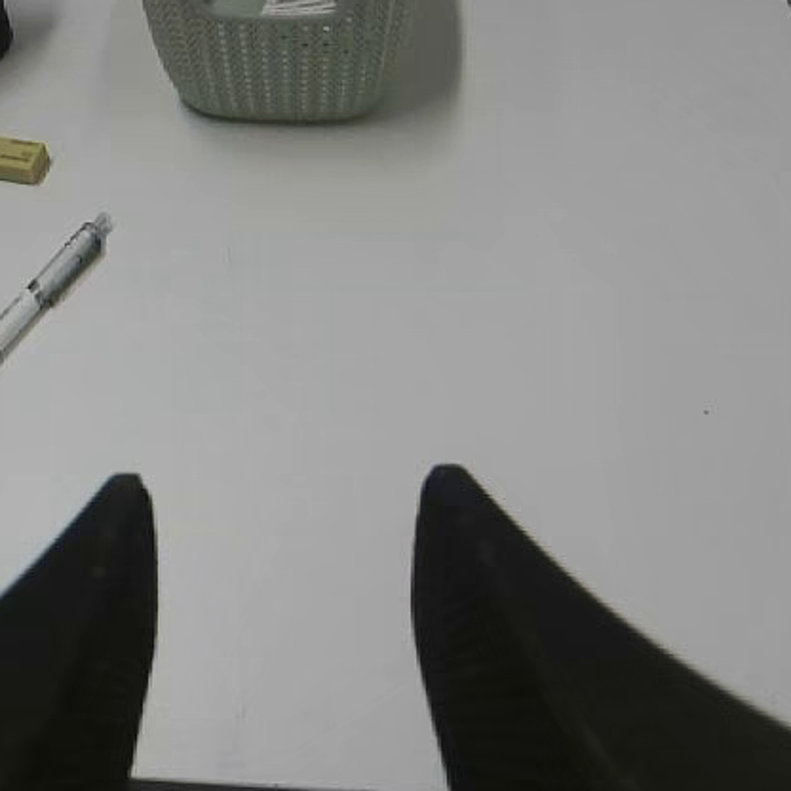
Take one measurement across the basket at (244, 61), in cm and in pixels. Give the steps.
Actual size ≈ 13.3 cm
Edge pixels: (149, 24), (409, 24)
Size in pixels = 409 − 149 = 260 px
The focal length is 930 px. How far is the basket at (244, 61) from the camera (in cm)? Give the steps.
Depth = focal length × actual size / size in pixels = 930 × 13.3 / 260 = 47.6 cm
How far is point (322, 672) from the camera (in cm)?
33.4
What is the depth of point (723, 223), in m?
0.47
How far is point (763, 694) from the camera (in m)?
0.33
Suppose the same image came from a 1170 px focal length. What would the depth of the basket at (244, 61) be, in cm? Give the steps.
Depth = focal length × actual size / size in pixels = 1170 × 13.3 / 260 = 59.9 cm
